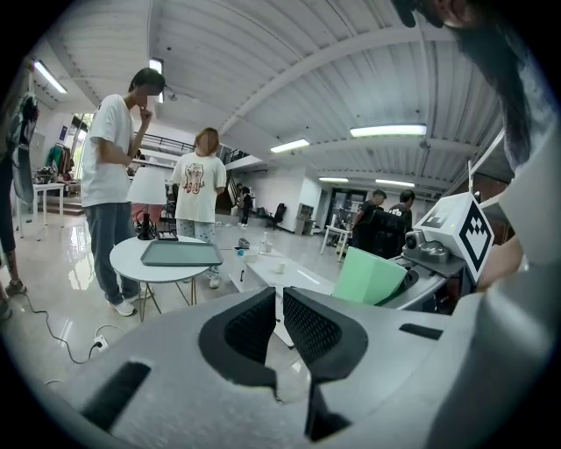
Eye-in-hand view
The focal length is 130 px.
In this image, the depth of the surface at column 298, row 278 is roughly 3.4 feet.
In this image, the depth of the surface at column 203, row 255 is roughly 1.8 feet.
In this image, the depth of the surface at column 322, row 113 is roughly 6.6 feet.
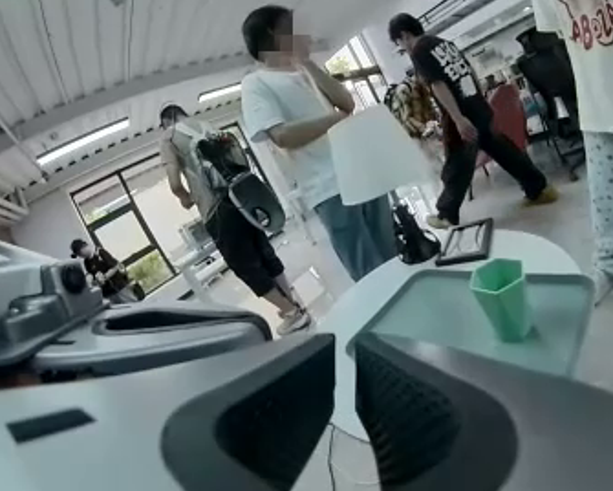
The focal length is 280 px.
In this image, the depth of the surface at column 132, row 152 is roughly 14.0 feet.
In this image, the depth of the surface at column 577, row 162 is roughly 4.7 feet.
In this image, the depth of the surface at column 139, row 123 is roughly 12.6 feet.
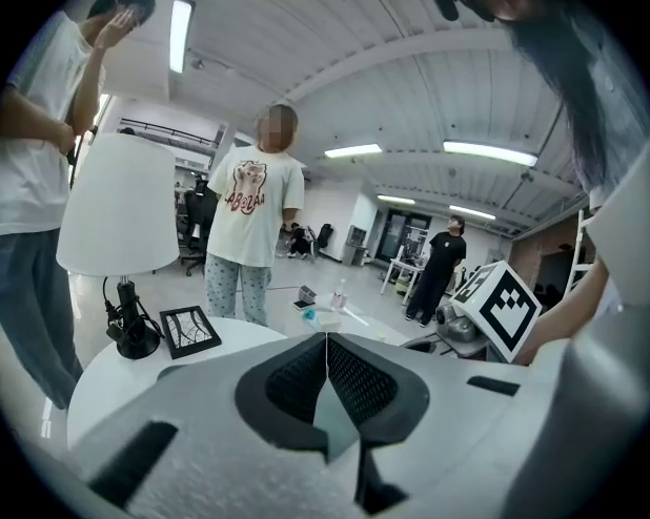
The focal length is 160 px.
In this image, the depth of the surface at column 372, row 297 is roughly 9.4 feet.
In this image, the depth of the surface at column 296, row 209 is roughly 2.4 feet.
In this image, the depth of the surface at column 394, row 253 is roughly 18.6 feet.
